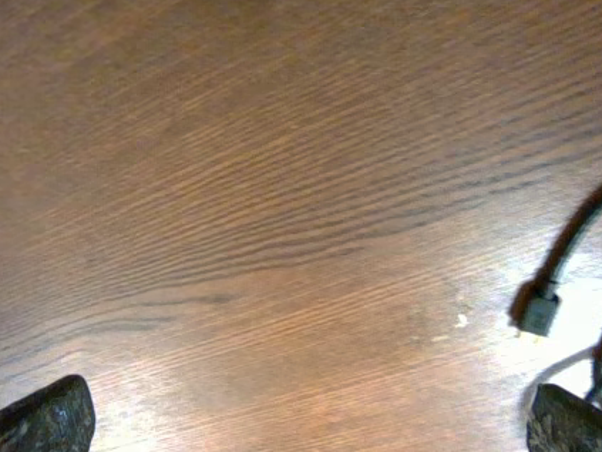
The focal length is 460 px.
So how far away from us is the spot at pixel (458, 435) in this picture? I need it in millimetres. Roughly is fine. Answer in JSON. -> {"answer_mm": 265}
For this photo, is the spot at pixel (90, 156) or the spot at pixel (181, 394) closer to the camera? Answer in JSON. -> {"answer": "spot at pixel (90, 156)"}
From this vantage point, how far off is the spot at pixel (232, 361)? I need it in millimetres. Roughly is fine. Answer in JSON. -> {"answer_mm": 267}
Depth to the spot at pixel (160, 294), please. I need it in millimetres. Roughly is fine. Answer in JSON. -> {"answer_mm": 256}
